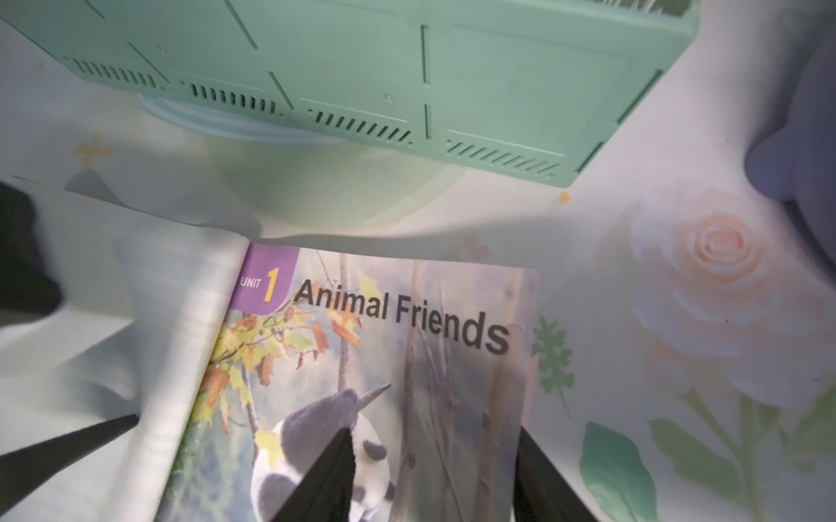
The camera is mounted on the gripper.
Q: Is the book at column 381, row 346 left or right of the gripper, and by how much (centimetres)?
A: left: 2.0 centimetres
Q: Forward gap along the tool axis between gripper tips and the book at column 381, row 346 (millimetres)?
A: roughly 54 millimetres
